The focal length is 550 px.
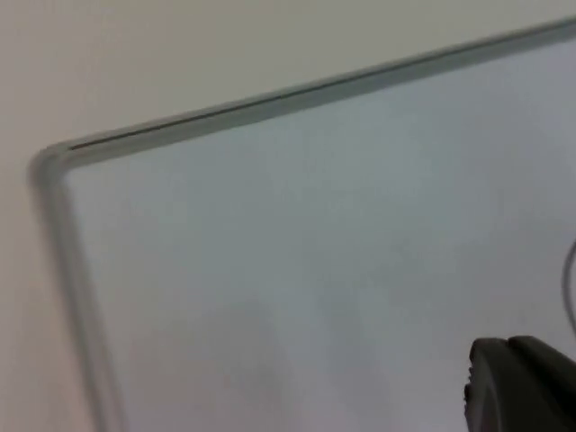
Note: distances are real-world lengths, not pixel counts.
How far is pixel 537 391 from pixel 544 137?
26.3 centimetres

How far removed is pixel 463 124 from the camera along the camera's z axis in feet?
1.065

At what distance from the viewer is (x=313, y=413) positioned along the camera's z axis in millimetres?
252

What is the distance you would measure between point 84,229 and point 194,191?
6.0cm

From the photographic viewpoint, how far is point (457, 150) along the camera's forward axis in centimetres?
31.6

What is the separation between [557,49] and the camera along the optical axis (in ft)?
1.153

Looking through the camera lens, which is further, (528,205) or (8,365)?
(528,205)

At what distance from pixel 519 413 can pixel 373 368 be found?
0.586 ft

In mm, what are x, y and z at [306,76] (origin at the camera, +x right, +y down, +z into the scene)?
(9, -93, 342)

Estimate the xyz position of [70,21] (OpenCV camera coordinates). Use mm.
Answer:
(-142, -132, 358)

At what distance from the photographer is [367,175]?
308 millimetres

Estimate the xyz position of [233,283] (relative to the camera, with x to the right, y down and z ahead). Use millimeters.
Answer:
(-29, 29, 279)

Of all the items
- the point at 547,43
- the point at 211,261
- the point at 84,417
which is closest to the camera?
the point at 84,417

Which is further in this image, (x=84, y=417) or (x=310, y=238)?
(x=310, y=238)

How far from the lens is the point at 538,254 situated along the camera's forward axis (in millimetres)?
289

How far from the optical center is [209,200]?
29.9cm

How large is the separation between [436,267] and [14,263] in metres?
0.214

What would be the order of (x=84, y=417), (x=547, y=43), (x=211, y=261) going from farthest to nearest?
(x=547, y=43) > (x=211, y=261) > (x=84, y=417)

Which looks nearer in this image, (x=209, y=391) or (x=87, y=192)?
(x=209, y=391)

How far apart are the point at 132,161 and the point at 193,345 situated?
11.1cm

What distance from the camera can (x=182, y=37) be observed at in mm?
354

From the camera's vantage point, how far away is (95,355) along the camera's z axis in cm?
26.2

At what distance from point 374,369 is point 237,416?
6.7cm
